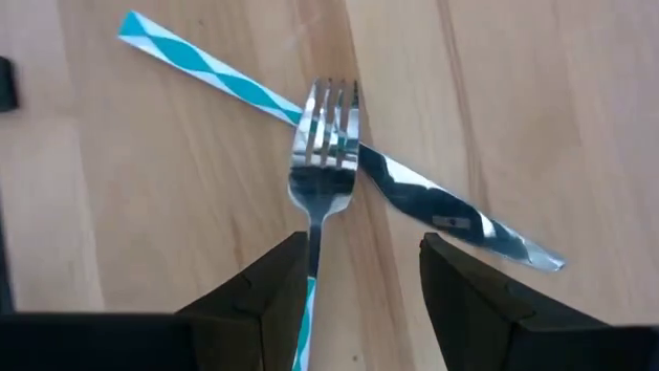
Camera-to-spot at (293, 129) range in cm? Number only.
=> 15.5
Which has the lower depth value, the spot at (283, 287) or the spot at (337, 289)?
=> spot at (283, 287)
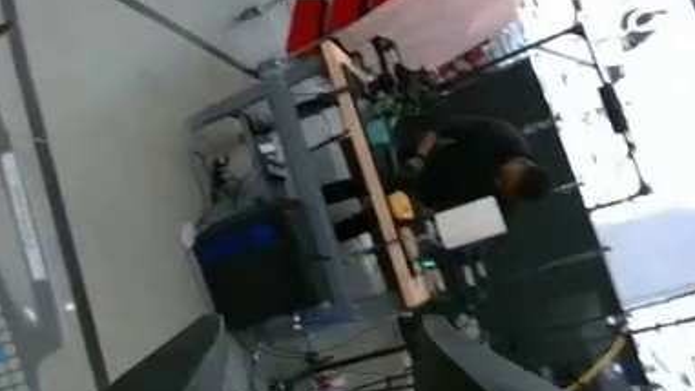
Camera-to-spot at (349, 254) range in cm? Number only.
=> 292.7
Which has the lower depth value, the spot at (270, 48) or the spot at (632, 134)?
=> spot at (632, 134)
